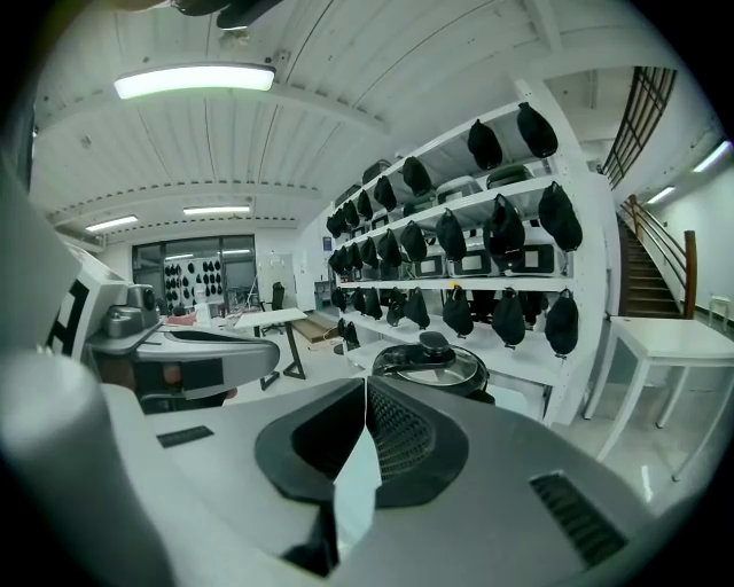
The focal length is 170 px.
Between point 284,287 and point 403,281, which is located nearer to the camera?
point 403,281

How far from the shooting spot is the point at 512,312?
23.27 inches

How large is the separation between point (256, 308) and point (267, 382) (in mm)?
3090

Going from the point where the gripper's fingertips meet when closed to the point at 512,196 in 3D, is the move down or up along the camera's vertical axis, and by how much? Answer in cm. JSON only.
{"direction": "up", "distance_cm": 48.5}

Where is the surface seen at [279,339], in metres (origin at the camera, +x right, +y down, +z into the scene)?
(-1.685, 0.911, 3.173)

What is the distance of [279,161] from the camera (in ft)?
6.757

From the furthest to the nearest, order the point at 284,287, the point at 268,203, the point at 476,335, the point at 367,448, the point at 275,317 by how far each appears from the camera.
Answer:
the point at 284,287 > the point at 268,203 > the point at 275,317 > the point at 476,335 > the point at 367,448

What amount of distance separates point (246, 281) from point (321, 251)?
2.351 m

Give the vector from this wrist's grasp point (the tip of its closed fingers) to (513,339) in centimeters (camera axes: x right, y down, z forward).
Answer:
(65.8, 14.9, 50.6)

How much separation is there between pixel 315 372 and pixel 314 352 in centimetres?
61.0

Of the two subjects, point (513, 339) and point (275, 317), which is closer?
point (513, 339)

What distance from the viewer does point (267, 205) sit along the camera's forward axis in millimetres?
3502

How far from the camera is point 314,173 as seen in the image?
2.578m

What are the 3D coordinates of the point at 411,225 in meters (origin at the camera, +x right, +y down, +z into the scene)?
(0.288, -0.426, 1.019)

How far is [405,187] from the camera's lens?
138.7 centimetres

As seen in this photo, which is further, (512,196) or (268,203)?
(268,203)

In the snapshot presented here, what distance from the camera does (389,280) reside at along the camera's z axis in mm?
1505

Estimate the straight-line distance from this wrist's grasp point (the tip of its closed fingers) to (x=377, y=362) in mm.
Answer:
285

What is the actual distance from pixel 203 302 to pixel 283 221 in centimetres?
304.1

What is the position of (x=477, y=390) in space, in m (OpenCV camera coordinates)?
(0.215, 0.184, 0.272)

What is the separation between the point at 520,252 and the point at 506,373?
0.579 m

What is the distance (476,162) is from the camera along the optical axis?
668 millimetres

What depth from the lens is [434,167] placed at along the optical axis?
3.517ft

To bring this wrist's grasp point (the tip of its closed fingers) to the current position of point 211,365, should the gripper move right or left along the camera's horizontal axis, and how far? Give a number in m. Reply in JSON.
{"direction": "left", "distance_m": 0.087}

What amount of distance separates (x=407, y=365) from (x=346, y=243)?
60.85 inches

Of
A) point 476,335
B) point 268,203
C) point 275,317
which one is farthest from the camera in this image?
point 268,203

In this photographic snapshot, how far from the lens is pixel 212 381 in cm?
8.0
